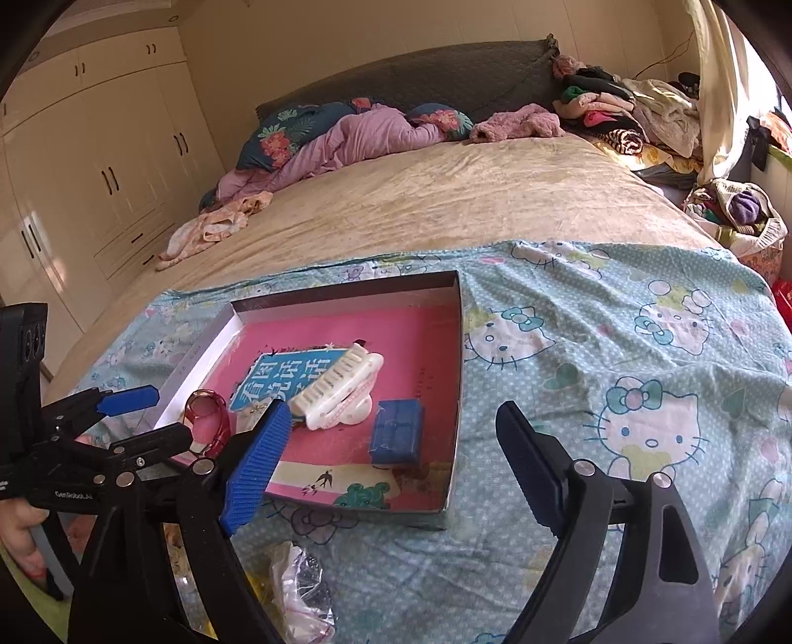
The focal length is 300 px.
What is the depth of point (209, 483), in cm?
6.5
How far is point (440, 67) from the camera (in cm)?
133.7
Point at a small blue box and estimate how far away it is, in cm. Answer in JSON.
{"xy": [398, 436], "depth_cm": 17.7}
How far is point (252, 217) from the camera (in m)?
1.007
